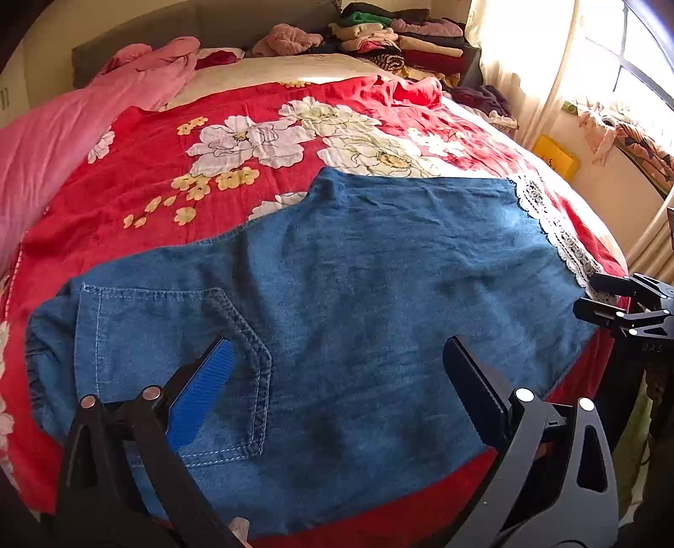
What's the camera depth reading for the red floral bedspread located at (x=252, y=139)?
Around 28.0 cm.
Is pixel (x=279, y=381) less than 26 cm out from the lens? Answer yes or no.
yes
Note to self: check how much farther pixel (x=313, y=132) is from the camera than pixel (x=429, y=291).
13.9 cm.
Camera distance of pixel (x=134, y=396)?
About 9.1 cm.
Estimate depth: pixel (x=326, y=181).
20.2 cm.
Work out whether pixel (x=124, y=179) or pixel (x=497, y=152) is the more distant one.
The more distant is pixel (x=497, y=152).
